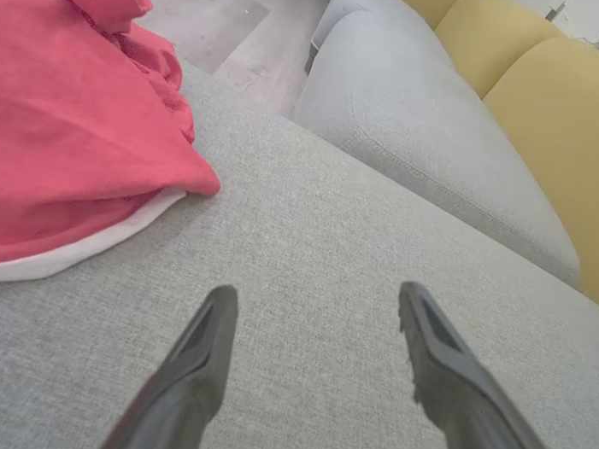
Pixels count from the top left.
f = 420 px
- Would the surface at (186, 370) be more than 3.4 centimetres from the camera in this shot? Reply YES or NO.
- YES
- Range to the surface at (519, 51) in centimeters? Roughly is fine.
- 159 centimetres
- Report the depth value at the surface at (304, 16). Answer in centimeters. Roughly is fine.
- 257 centimetres
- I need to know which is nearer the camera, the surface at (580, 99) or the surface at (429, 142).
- The surface at (429, 142)
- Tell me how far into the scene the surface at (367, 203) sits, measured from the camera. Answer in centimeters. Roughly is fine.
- 36 centimetres
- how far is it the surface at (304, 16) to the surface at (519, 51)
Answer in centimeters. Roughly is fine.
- 139 centimetres
